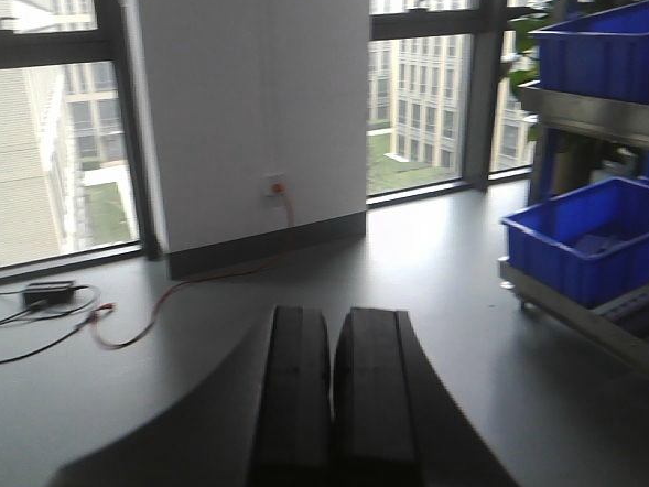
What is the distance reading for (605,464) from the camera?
136.3 cm

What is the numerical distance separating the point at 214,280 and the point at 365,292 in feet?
1.978

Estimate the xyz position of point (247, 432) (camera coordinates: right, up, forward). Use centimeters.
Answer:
(-1.0, -2.5, 7.2)

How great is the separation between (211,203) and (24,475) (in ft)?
3.612

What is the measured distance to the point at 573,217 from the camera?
79.04 inches

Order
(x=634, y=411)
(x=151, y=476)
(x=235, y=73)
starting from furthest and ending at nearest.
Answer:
1. (x=235, y=73)
2. (x=634, y=411)
3. (x=151, y=476)

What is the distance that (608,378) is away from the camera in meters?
1.630

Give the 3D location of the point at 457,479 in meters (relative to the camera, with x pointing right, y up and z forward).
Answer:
(0.016, -0.028, 0.067)

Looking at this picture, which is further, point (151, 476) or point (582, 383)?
point (582, 383)

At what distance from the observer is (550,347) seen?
1.756 metres

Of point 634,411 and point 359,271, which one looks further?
point 359,271

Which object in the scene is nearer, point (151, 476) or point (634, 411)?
point (151, 476)

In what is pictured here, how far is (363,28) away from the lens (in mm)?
2158

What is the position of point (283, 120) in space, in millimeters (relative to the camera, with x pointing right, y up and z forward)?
(-159, 484, 2123)

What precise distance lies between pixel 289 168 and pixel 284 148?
88mm

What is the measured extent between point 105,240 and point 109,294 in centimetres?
37.2

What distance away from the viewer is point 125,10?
1.849 m

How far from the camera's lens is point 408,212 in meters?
2.700

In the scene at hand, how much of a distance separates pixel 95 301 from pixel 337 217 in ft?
3.441

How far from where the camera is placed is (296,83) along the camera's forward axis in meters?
2.100

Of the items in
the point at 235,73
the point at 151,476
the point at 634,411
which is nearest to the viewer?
the point at 151,476

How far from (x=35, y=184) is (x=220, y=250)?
73.8 centimetres

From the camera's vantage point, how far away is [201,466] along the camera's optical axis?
6.4cm
